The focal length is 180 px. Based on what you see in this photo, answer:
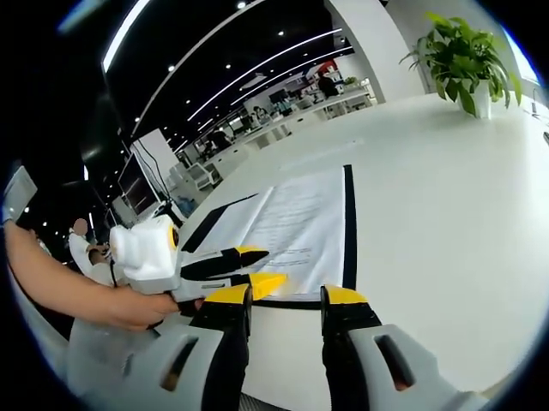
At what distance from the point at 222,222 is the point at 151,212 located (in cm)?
34.8

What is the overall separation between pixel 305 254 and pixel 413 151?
0.315m

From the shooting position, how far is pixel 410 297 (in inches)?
4.76

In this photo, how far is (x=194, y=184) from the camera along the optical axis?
3299 mm

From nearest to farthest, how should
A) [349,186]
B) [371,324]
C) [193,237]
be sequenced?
[371,324] < [349,186] < [193,237]

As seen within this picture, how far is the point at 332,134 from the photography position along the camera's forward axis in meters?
0.676

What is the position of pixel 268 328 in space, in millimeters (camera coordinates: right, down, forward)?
(-15, 132, 170)

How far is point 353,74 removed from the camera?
4.561m

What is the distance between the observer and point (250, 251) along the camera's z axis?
0.249m

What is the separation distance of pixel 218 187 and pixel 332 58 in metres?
6.535

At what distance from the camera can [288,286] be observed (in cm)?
19.6

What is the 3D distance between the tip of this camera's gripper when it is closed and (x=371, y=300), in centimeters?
8.7

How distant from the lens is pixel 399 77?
5.282 ft

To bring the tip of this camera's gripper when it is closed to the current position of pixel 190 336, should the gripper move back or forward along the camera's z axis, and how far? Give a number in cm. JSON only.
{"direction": "back", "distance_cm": 7.5}

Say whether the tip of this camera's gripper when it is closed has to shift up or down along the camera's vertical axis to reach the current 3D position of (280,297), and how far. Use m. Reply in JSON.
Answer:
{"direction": "down", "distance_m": 0.040}

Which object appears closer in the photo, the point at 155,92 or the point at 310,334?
the point at 310,334

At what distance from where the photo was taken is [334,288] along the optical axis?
0.100 meters

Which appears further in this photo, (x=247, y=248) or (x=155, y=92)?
(x=155, y=92)

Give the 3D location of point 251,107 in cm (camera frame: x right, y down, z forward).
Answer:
(-97.2, -331.7, 516.1)

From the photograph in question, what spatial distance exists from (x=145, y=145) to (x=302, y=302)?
4.901 metres

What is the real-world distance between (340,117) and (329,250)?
0.921 m

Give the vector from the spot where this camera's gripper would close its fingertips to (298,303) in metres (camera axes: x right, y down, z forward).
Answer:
(0.014, 0.043, 0.056)

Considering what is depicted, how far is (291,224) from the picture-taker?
0.296m

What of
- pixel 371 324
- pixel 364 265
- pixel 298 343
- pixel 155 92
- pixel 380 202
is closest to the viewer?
pixel 371 324

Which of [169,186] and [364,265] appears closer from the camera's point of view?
[364,265]

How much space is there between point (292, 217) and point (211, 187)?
10.666 ft

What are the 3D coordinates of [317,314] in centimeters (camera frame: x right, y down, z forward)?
(3.7, 10.7, 16.0)
